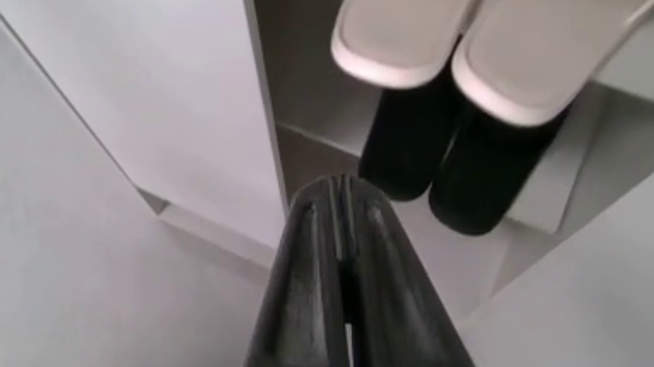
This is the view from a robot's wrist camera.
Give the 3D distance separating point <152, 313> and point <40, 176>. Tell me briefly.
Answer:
I get 36.2 cm.
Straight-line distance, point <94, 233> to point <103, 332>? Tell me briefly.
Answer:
About 18.4 cm, straight-line.
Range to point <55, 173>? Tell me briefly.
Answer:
It's roughly 105.8 cm from the lens.
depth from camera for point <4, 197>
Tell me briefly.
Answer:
Roughly 104.8 cm.
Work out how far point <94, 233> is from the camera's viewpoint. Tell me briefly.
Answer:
101.1 cm.
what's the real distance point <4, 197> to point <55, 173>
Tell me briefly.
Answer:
About 11.0 cm apart.
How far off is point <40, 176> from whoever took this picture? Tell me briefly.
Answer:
It's about 105.7 cm away.
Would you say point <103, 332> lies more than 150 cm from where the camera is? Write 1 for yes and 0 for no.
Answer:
0
